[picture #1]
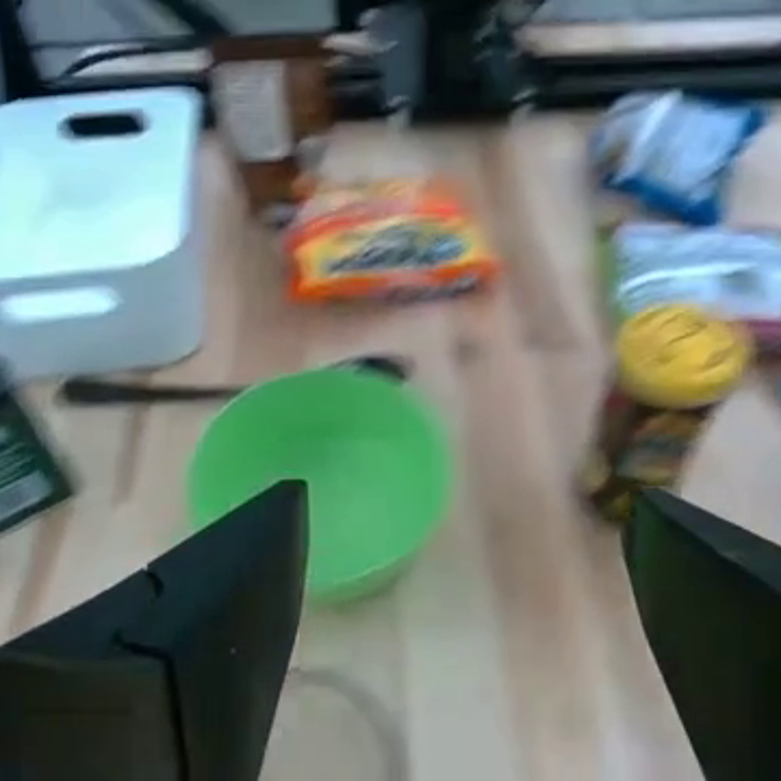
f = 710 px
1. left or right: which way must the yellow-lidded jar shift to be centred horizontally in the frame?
Left.
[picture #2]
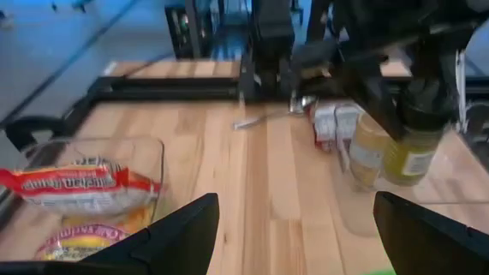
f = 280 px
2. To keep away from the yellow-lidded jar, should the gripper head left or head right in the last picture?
Left.
